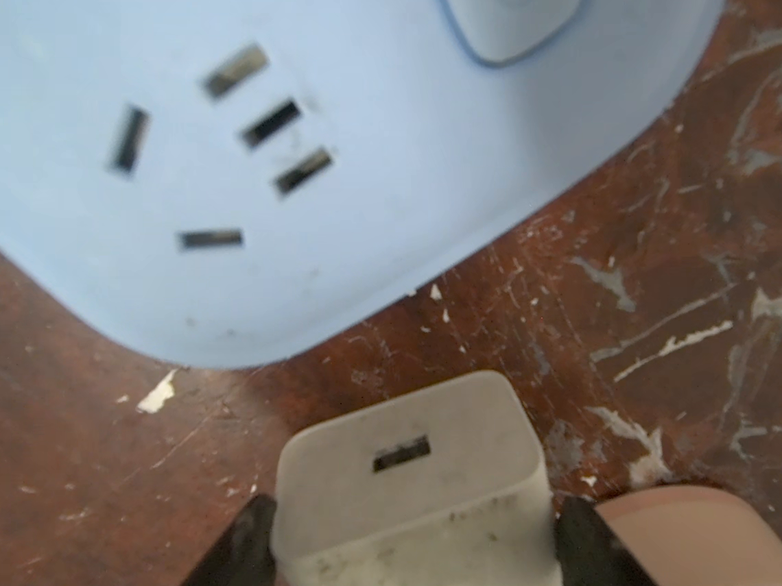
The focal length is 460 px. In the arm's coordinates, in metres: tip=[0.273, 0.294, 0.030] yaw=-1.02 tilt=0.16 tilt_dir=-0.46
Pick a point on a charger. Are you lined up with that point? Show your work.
Charger: pixel (411, 515)
Where the gripper would land: (405, 517)
Offset right in the picture ≈ 0.000 m
Offset up in the picture ≈ 0.009 m
Picture right, in the arm's axes = (cos(yaw), sin(yaw)) = (cos(-1.02), sin(-1.02)) = (0.523, -0.852)
Picture up, in the arm's axes = (-sin(yaw), cos(yaw)) = (0.852, 0.523)
Move = offset right × picture right + offset up × picture up = 0.000 × (0.523, -0.852) + 0.009 × (0.852, 0.523) = (0.008, 0.005) m
New position = tip + move = (0.273, 0.294) + (0.008, 0.005) = (0.281, 0.299) m
Distance to move = √(0.008² + 0.005²) = 0.009 m
Lined up (within 0.02 m)? 0.009 < 0.02, so yes
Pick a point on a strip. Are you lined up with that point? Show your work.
Strip: pixel (269, 51)
Where the gripper would land: (405, 517)
Offset right in the picture ≈ -0.017 m
Offset up in the picture ≈ 0.082 m
Picture right, in the arm's axes = (cos(yaw), sin(yaw)) = (cos(-1.02), sin(-1.02)) = (0.523, -0.852)
Picture up, in the arm's axes = (-sin(yaw), cos(yaw)) = (0.852, 0.523)
Move = offset right × picture right + offset up × picture up = -0.017 × (0.523, -0.852) + 0.082 × (0.852, 0.523) = (0.061, 0.057) m
New position = tip + move = (0.273, 0.294) + (0.061, 0.057) = (0.334, 0.351) m
Distance to move = √(0.061² + 0.057²) = 0.083 m
Lined up (within 0.02 m)? 0.083 ≥ 0.02, so no
